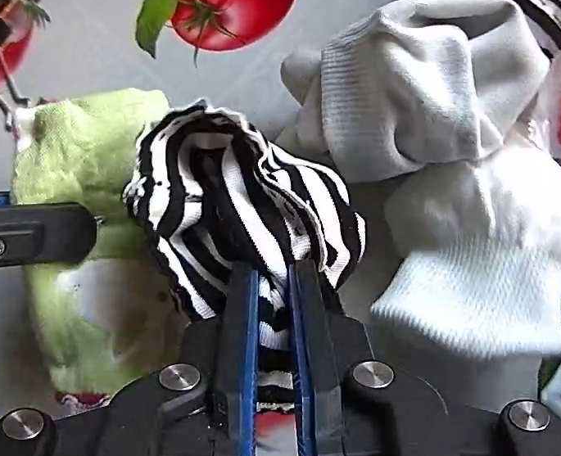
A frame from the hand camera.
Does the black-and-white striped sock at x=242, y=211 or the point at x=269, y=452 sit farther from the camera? The point at x=269, y=452 is further away.
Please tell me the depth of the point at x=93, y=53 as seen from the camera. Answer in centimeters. That's 24.4 centimeters.
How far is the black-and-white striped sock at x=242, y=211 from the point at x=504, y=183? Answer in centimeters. Estimated: 8.2 centimeters.
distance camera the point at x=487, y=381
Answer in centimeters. 16.6 centimeters, roughly.
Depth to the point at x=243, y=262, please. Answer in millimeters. Roughly 123 millimeters.
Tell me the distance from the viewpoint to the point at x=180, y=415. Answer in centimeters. 7.9 centimeters from the camera.
